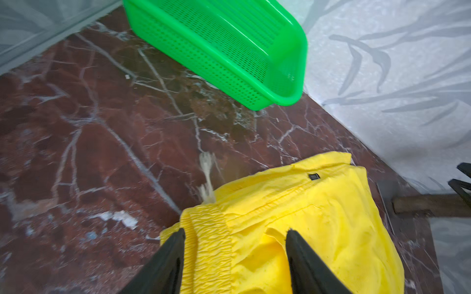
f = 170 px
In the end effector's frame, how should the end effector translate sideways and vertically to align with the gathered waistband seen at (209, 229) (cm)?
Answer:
To line the gripper up with the gathered waistband seen at (209, 229) in its own frame, it should move 2.9 cm left and 8.1 cm down.
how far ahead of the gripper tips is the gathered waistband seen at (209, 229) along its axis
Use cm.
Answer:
In the gripper's forward direction, the gap from the tips to the gathered waistband seen at (209, 229) measures 6.9 cm.
